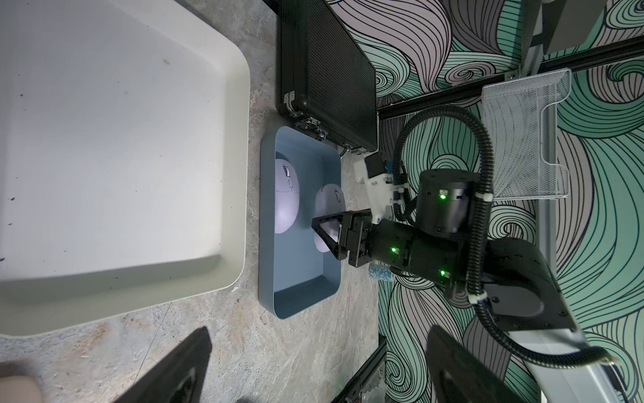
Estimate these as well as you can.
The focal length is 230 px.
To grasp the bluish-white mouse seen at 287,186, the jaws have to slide left.
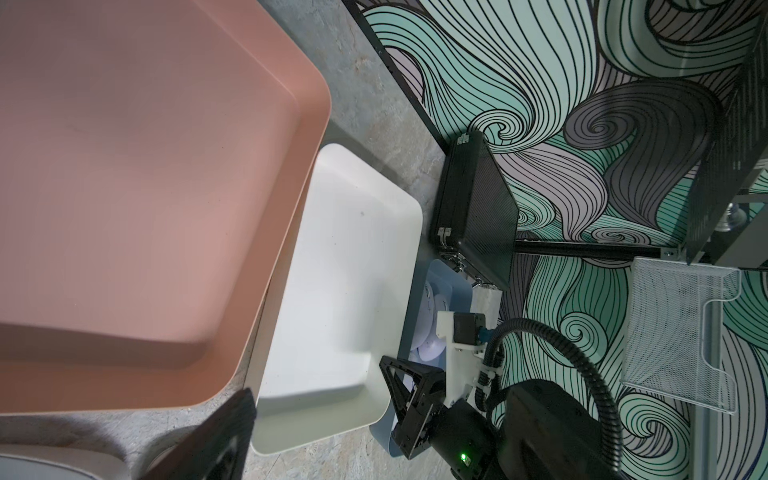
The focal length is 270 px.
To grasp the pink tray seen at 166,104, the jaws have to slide left.
